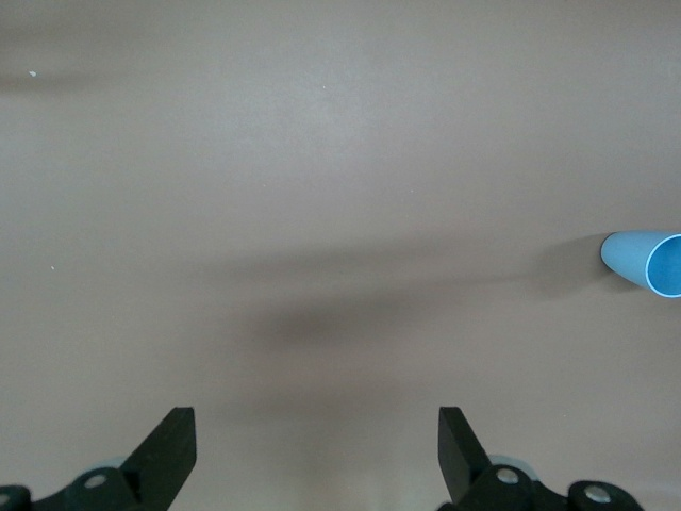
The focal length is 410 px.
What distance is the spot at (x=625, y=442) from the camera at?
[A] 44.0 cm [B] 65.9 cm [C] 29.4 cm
[B] 65.9 cm

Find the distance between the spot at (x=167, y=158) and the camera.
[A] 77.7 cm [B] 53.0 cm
[B] 53.0 cm

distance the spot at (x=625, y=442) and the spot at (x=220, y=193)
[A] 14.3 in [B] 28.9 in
[B] 28.9 in

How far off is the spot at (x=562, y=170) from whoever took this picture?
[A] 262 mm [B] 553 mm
[B] 553 mm

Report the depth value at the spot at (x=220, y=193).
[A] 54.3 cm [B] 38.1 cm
[A] 54.3 cm

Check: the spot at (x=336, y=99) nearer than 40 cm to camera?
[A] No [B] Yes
[A] No

